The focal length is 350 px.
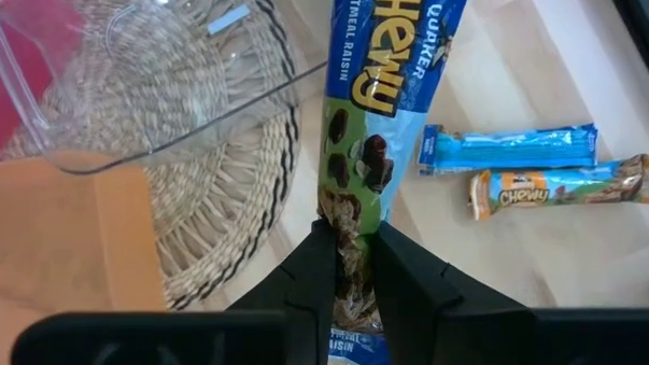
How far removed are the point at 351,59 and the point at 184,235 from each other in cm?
26.7

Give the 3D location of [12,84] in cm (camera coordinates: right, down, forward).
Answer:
(-28.3, -8.9, 31.5)

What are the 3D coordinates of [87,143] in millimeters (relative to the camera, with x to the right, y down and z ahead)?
(-212, -35, 313)

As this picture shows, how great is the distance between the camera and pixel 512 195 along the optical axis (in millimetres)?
261

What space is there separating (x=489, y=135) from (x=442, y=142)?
3.7 cm

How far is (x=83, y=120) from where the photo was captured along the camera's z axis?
1.027 feet

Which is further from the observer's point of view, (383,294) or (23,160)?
(23,160)

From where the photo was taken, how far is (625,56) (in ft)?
0.884

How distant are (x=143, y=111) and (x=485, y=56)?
0.294 metres

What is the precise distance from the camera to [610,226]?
0.890 feet

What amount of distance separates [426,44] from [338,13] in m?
0.024

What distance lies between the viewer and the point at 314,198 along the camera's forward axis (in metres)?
0.298

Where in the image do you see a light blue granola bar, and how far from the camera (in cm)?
(513, 149), 26.0 cm

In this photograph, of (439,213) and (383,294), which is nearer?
(383,294)

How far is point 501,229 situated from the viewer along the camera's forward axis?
11.07 inches

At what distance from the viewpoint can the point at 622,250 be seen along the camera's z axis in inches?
10.64

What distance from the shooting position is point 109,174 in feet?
0.842

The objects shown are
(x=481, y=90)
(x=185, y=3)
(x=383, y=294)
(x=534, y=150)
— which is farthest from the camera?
(x=185, y=3)
